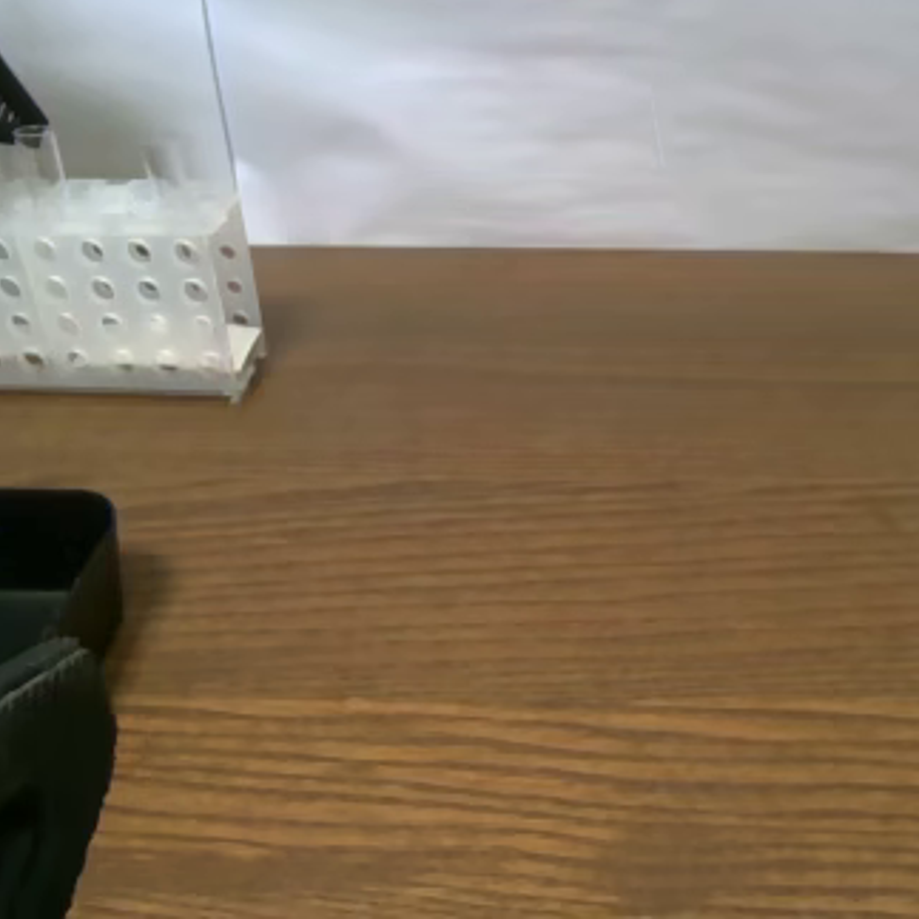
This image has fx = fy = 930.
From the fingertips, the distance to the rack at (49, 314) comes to 43.6 cm.
